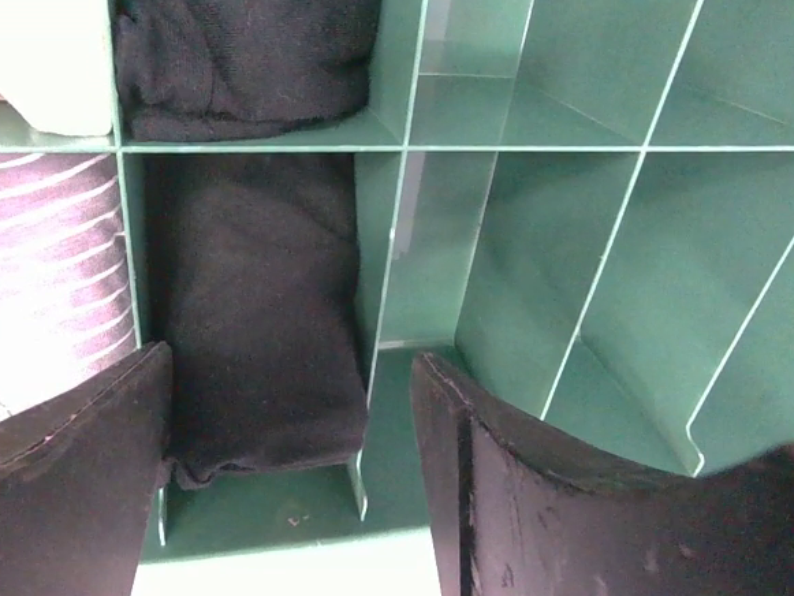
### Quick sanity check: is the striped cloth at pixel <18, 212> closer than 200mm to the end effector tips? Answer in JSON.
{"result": true}

